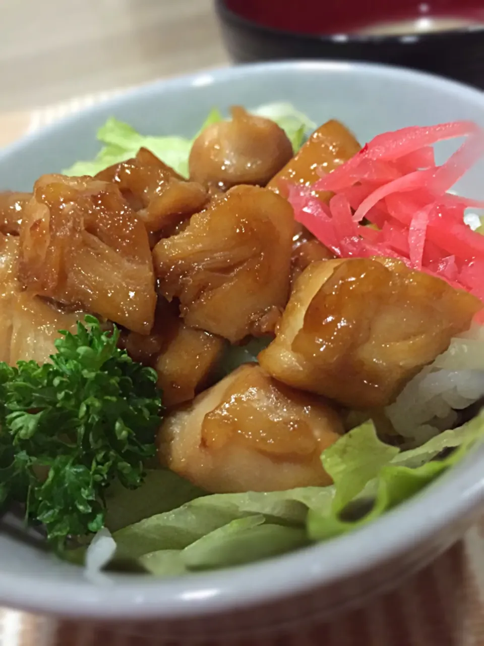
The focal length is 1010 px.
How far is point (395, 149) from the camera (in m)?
0.235
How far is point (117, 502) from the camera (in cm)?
22.0
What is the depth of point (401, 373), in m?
0.208
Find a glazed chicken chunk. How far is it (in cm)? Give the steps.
Pixel: (363, 330)
Edge pixels: (258, 359), (477, 299)
Apparent size = sqrt((477 - 258)**2 + (359 - 299)**2) = 227 px
True size ~ 4.6 cm
Distance = focal length * true size / apparent size = 1010 * 4.6 / 227 = 20.5 cm
